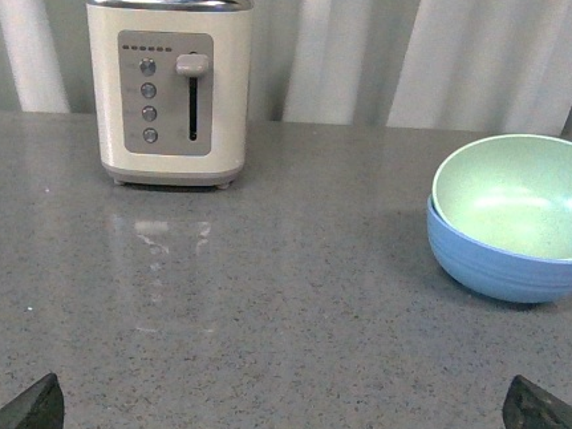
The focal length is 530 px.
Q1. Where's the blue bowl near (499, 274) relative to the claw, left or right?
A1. Hmm, right.

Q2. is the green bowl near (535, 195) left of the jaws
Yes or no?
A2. no

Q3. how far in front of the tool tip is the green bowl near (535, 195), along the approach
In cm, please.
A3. Approx. 33.3 centimetres.

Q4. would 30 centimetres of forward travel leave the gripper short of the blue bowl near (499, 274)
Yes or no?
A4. no

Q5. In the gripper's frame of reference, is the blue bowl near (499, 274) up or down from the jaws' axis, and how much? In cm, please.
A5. The TCP, moving up or down in the tool frame to center on the blue bowl near (499, 274), needs to go 10.4 centimetres down.

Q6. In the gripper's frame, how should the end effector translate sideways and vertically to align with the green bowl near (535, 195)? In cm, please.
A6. The gripper should go 24.4 centimetres right and 8.5 centimetres down.

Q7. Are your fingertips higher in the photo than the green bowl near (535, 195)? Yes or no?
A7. No.

